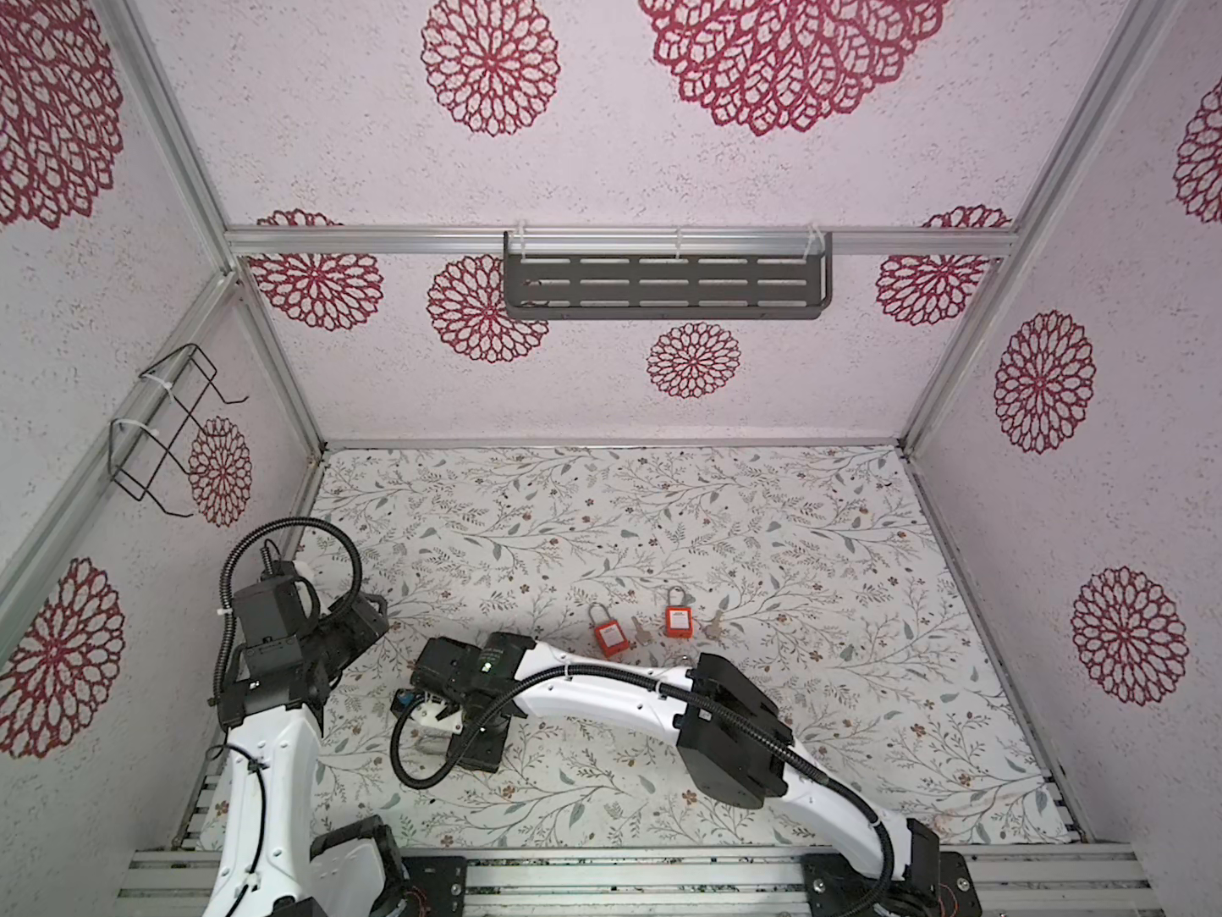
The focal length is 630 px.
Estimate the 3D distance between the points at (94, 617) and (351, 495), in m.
0.473
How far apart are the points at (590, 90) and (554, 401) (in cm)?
52.8
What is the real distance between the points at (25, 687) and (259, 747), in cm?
32.0
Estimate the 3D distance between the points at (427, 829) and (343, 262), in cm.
82.9
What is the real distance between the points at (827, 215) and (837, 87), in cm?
17.0
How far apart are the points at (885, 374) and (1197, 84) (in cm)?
53.7
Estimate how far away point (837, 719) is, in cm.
89.9
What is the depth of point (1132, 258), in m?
0.778
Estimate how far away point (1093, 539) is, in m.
0.850
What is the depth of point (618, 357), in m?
1.138
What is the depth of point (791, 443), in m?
1.254
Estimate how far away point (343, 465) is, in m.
1.202
